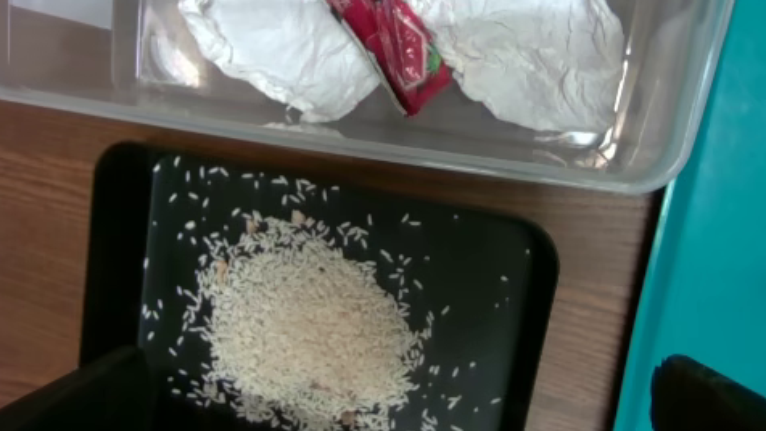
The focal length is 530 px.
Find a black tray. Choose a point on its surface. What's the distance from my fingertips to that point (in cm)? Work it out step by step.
Where the fingertips would meet: pixel (400, 376), depth ≈ 9.5 cm
Black tray: pixel (480, 246), depth ≈ 30.2 cm
Ahead = object depth - fingertip depth = 30.2 - 9.5 = 20.7 cm
Right of the fingertips ≈ 4.4 cm
Down from the fingertips ≈ -0.2 cm
Straight-line distance = sqrt(ahead^2 + right^2 + down^2) = sqrt(20.7^2 + 4.4^2 + (-0.2)^2) = 21.2 cm
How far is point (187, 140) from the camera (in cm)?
33.7
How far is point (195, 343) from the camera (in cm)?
34.7
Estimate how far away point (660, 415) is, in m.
0.094
